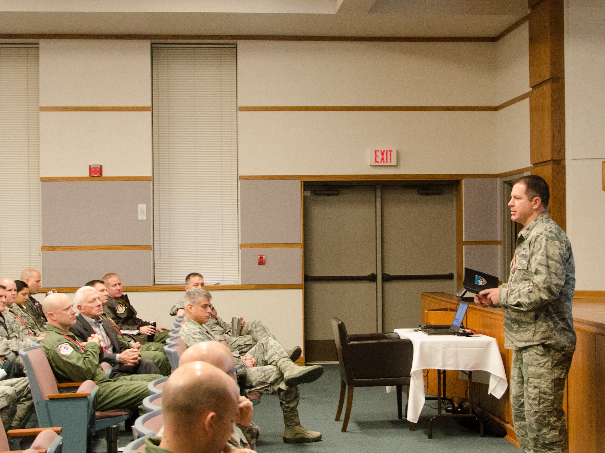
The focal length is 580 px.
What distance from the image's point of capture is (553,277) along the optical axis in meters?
2.93

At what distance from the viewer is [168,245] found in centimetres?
716

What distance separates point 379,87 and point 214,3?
2177mm

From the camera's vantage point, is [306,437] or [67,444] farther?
[306,437]

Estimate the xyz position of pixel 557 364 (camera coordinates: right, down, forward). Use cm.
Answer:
(132, 71, 298)

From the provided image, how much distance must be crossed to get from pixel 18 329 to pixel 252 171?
3089mm

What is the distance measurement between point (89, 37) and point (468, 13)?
14.4ft

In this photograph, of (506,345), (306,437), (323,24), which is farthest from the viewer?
(323,24)

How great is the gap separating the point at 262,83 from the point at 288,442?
4336 mm

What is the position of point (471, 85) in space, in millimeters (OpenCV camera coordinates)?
(2101, -1751, 7218)

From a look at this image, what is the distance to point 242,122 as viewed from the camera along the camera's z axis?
7056mm

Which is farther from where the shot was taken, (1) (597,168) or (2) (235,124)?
(2) (235,124)

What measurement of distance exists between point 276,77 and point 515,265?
4.64 meters

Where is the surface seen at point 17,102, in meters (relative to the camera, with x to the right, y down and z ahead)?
(-3.45, -1.50, 7.17)

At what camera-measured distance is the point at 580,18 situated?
5.72 meters

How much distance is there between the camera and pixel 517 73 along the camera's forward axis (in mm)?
6623

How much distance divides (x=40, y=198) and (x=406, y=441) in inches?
202

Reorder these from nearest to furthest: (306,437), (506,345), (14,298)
(506,345)
(306,437)
(14,298)

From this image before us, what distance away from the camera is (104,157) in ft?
22.8

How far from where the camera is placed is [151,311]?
6.91 meters

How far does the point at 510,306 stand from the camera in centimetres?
307

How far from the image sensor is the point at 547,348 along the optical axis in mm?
2994

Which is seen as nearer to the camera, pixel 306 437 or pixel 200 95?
pixel 306 437
